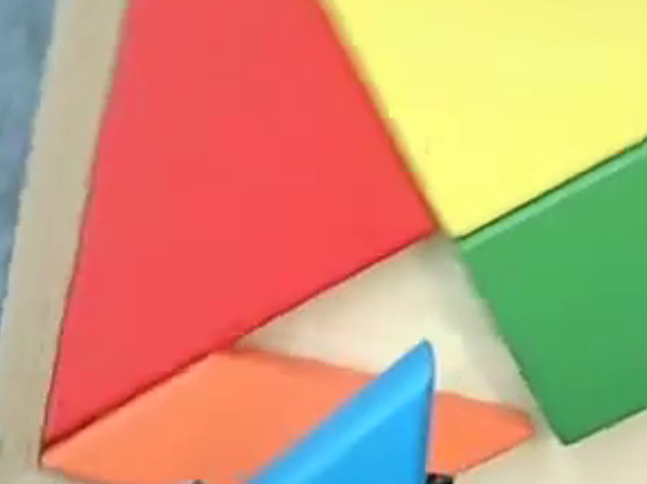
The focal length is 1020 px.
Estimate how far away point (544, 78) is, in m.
0.129
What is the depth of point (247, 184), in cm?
14.0
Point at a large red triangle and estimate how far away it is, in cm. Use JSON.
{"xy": [247, 177], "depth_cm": 13.9}
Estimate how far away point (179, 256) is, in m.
0.145
